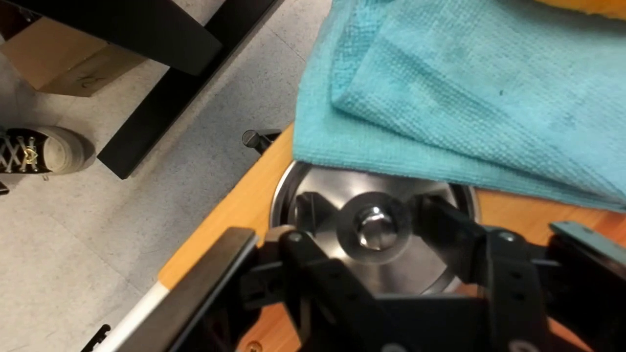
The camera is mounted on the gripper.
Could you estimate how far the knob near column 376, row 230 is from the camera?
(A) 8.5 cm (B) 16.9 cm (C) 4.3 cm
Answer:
(B) 16.9 cm
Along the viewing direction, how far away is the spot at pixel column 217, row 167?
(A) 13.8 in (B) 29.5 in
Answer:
(B) 29.5 in
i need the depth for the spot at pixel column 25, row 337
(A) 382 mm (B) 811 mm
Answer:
(B) 811 mm
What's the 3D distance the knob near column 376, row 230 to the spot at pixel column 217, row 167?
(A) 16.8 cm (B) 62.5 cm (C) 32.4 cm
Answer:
(B) 62.5 cm
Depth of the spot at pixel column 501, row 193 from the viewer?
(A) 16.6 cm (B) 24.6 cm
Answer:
(A) 16.6 cm
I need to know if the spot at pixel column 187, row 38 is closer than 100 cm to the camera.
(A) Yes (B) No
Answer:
(A) Yes
